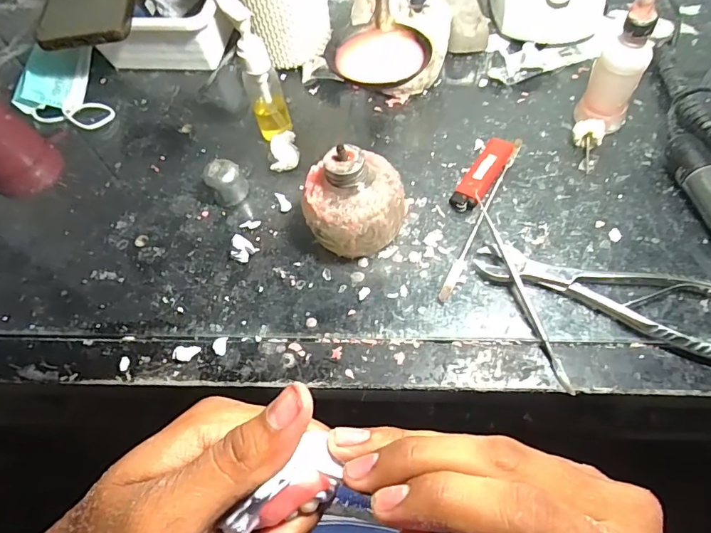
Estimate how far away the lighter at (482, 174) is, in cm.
39.1
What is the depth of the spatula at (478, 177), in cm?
37.0
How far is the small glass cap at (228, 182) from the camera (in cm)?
38.5
